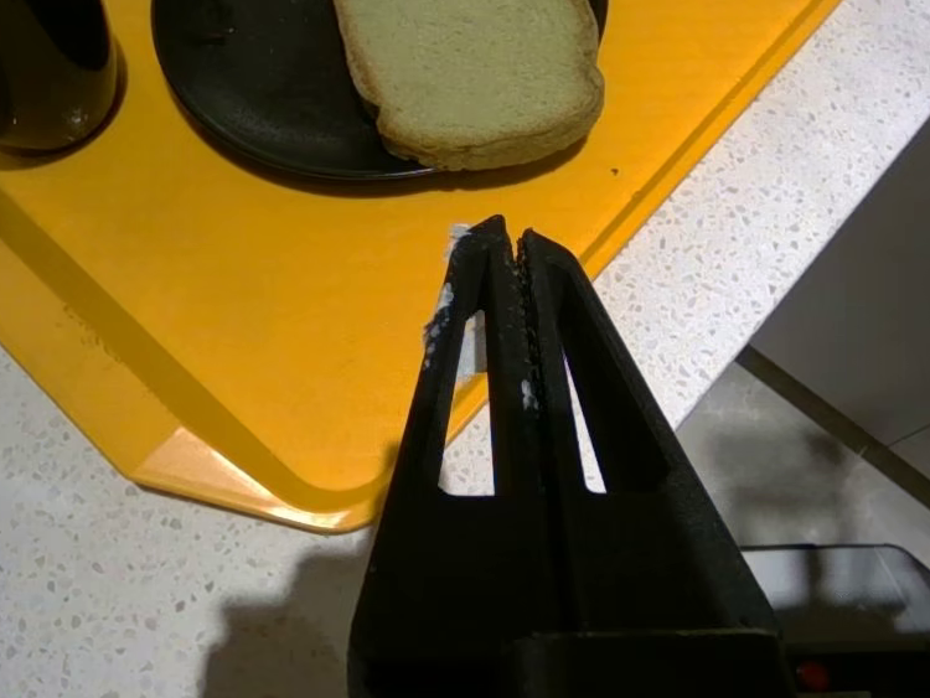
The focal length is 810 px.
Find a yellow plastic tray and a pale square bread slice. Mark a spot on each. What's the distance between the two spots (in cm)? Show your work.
Yellow plastic tray: pixel (203, 295), depth ≈ 31.7 cm
Pale square bread slice: pixel (468, 26), depth ≈ 34.1 cm
Offset in the image plane ≈ 15.4 cm
Depth offset = 34.1 - 31.7 = 2.4 cm
Distance = sqrt(offset in the image plane^2 + depth offset^2) = sqrt(15.4^2 + 2.4^2) = 15.6 cm
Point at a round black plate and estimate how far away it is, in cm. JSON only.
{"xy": [242, 1], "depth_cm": 36.8}
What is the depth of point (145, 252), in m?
0.326
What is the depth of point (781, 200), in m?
0.334
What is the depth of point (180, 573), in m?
0.274
